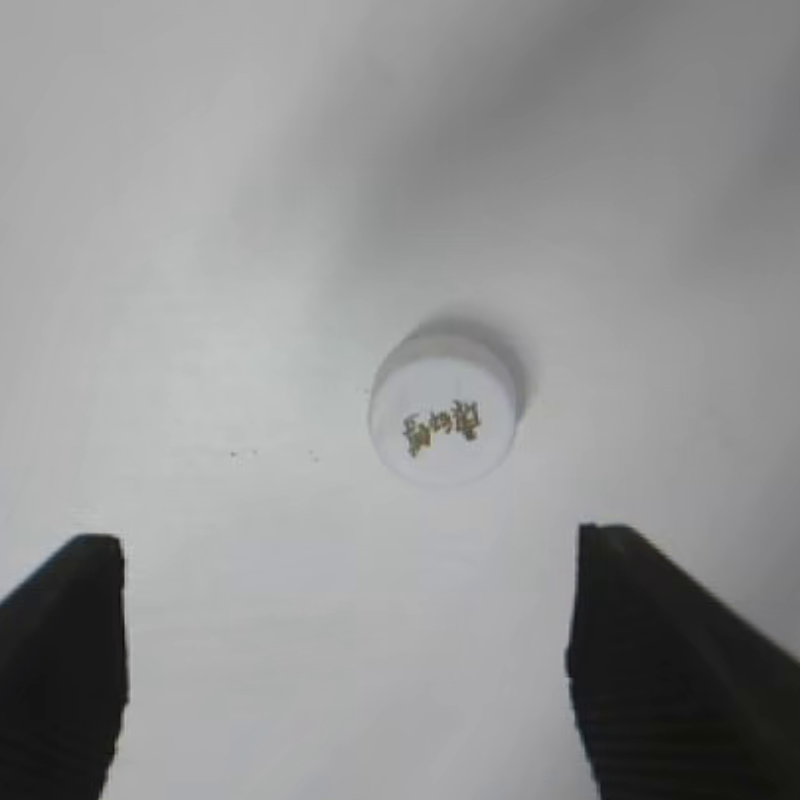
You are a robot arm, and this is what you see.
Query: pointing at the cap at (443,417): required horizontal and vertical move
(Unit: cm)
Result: right 1.7 cm, up 0.1 cm
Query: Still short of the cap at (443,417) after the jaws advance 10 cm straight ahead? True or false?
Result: false
